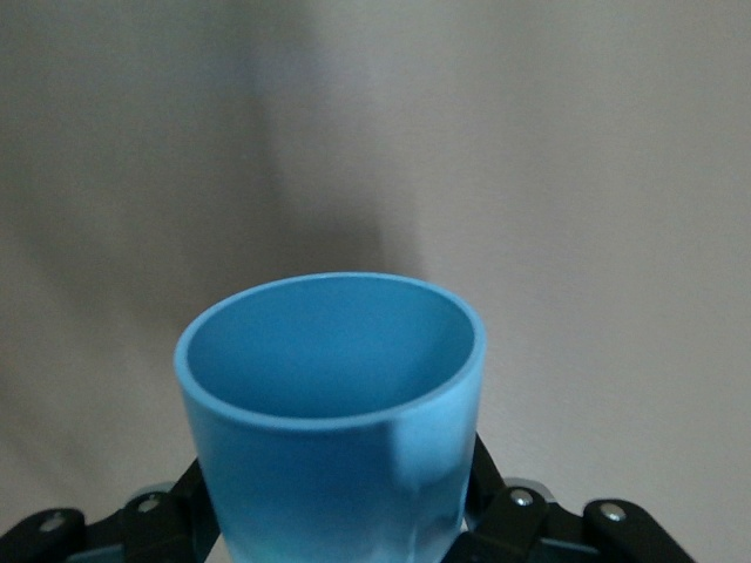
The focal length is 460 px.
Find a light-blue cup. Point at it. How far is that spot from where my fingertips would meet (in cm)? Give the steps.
Where the fingertips would meet: at (348, 448), depth ≈ 16.4 cm
Light-blue cup: at (330, 386), depth ≈ 16.1 cm
Ahead = object depth − fingertip depth = 16.1 − 16.4 = -0.3 cm
Right of the fingertips ≈ -0.6 cm
Down from the fingertips ≈ -2.3 cm
Straight-line distance = √(ahead² + right² + down²) = √((-0.3)² + (-0.6)² + (-2.3)²) = 2.4 cm
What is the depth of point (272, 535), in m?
0.10
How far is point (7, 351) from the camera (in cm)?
17.4
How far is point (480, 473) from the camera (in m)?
0.12
